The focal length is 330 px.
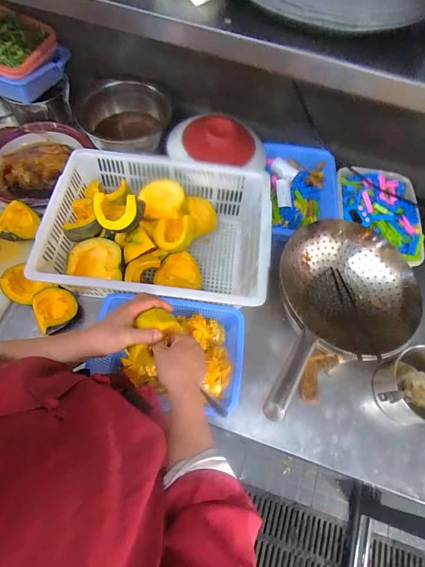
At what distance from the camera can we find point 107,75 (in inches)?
40.44

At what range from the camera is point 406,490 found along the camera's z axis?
2.222 feet

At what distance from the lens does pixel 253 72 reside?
891 millimetres

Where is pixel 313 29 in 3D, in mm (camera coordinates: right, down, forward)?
(145, -365, 480)

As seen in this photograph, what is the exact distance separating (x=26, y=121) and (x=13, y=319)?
2.119 ft

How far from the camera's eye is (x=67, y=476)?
24.7cm

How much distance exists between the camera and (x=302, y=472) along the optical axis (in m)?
1.311

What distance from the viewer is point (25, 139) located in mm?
1004

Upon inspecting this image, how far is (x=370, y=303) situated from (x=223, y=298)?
13.27 inches

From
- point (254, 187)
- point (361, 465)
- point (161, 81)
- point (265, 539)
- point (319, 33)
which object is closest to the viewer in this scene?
point (319, 33)

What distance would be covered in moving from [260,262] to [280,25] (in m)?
0.396

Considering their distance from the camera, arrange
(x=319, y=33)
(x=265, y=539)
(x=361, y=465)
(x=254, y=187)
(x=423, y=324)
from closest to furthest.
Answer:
(x=319, y=33), (x=361, y=465), (x=254, y=187), (x=423, y=324), (x=265, y=539)

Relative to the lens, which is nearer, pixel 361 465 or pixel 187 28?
pixel 187 28

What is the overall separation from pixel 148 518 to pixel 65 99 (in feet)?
3.739

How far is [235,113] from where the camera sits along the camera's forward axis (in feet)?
3.519

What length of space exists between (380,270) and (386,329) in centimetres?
13.7

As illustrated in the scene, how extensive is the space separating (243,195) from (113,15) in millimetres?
452

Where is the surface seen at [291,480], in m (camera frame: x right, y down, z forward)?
(0.313, 0.782, 1.325)

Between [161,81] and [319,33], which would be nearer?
[319,33]

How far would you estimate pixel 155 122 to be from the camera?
1087 millimetres

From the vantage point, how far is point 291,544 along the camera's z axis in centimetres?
126.8

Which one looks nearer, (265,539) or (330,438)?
(330,438)

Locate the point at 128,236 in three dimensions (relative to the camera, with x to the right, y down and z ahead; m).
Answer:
(-0.195, -0.109, 0.773)
